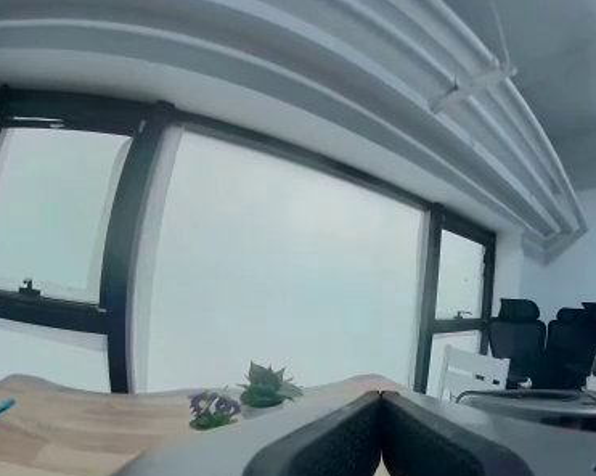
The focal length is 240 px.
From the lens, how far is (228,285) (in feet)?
3.732

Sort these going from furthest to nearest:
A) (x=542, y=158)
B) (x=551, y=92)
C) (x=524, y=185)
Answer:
1. (x=551, y=92)
2. (x=524, y=185)
3. (x=542, y=158)

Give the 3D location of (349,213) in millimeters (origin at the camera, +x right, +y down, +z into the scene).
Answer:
(289, -148, 1385)

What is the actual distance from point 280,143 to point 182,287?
2.639ft

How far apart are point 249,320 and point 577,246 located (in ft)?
10.833

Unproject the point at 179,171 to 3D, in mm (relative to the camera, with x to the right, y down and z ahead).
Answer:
(-546, -306, 1124)

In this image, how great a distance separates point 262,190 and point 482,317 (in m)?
2.097

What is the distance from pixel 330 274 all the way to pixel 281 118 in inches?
31.37

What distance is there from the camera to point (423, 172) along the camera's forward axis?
3.964 feet

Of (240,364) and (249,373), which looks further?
(240,364)

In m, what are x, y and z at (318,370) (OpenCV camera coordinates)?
(0.085, 0.721, 1.210)

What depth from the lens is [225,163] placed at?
119.8 cm

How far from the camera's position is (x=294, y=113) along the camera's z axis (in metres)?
0.993

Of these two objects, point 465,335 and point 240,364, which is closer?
point 240,364

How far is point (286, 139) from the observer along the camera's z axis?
4.004ft

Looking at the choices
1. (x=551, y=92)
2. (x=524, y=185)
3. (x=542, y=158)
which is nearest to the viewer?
(x=542, y=158)

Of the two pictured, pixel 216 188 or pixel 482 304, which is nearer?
pixel 216 188

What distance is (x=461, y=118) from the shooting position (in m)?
0.972

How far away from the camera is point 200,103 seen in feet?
3.361

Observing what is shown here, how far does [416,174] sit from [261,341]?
3.998ft

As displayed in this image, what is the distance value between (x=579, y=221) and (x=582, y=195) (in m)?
0.565

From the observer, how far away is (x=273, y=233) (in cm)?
123.3

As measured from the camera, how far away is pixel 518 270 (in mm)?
1524
